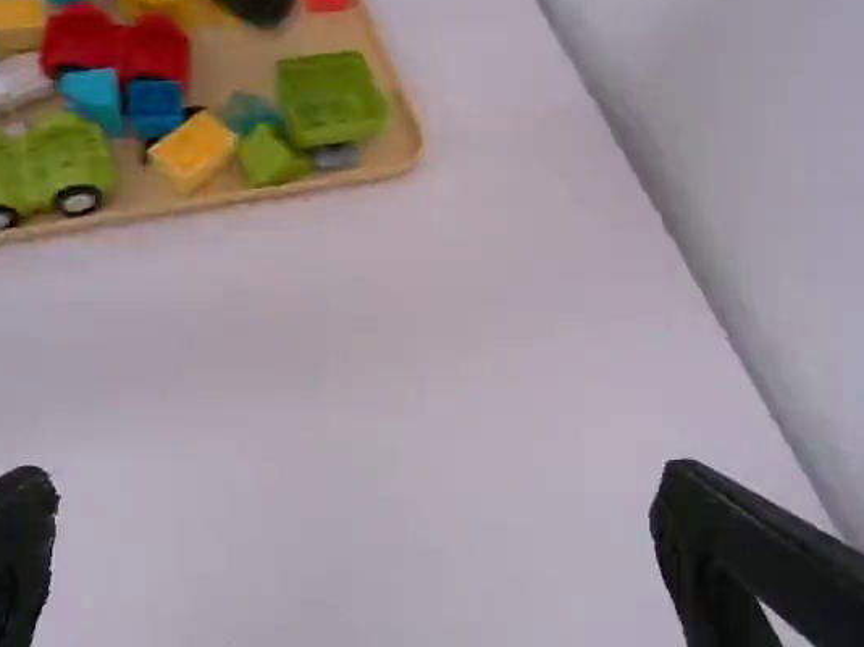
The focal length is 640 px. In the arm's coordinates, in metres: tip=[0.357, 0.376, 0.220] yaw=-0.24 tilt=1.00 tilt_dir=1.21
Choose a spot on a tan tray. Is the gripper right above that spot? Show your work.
Tan tray: at (234, 57)
Going straight down, the gripper lands at: (268, 598)
Error right in the image ~ -0.049 m
Error up in the image ~ 0.360 m
Image right, in the arm's axes = (cos(yaw), sin(yaw)) = (cos(-0.24), sin(-0.24)) = (0.971, -0.238)
Image up, in the arm's axes = (-sin(yaw), cos(yaw)) = (0.238, 0.971)
Move = error right * image right + error up * image up = -0.049 * (0.971, -0.238) + 0.360 * (0.238, 0.971) = (0.038, 0.361) m
Goal = tip + move = (0.357, 0.376) + (0.038, 0.361) = (0.395, 0.737) m
Length of the move = sqrt(0.038**2 + 0.361**2) = 0.363 m
Lined up (within 0.02 m)? 0.363 >= 0.02, so no
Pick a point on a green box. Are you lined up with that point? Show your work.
Green box: at (331, 102)
Going straight down, the gripper lands at: (268, 598)
Error right in the image ~ 0.022 m
Error up in the image ~ 0.300 m
Image right, in the arm's axes = (cos(yaw), sin(yaw)) = (cos(-0.24), sin(-0.24)) = (0.971, -0.238)
Image up, in the arm's axes = (-sin(yaw), cos(yaw)) = (0.238, 0.971)
Move = error right * image right + error up * image up = 0.022 * (0.971, -0.238) + 0.300 * (0.238, 0.971) = (0.093, 0.286) m
Goal = tip + move = (0.357, 0.376) + (0.093, 0.286) = (0.450, 0.662) m
Length of the move = sqrt(0.093**2 + 0.286**2) = 0.301 m
Lined up (within 0.02 m)? 0.301 >= 0.02, so no
